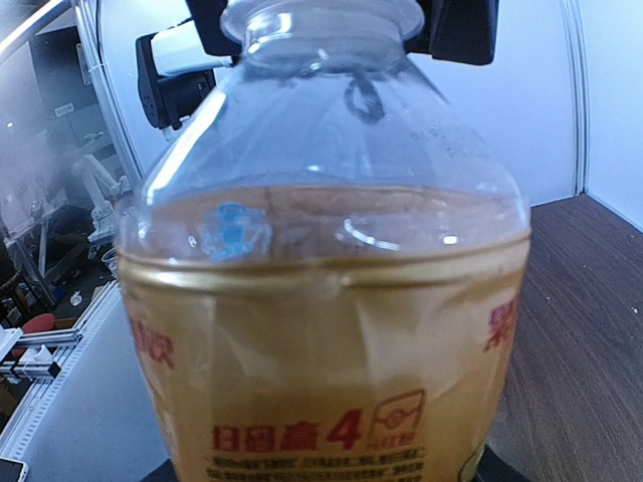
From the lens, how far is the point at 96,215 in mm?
1157

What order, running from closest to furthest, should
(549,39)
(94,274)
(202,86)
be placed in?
(202,86)
(549,39)
(94,274)

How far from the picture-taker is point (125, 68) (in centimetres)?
57.1

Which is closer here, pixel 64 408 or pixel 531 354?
pixel 531 354

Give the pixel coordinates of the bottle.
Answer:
(322, 301)

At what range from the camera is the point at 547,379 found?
31.7 cm

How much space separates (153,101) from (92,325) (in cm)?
59.3

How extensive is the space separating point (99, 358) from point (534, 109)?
1.045m

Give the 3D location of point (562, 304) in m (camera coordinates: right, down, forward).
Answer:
(0.338, 0.094, 0.404)

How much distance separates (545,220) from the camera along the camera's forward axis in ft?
1.959

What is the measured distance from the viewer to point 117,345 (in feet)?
1.903

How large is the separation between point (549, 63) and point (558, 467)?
734mm

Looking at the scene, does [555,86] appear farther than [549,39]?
Yes

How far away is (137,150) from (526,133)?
2.784 ft

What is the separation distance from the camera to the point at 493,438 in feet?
0.925

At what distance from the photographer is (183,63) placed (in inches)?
12.13

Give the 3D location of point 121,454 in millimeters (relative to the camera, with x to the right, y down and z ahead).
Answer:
(-286, 300, 349)

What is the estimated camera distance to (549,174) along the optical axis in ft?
2.204
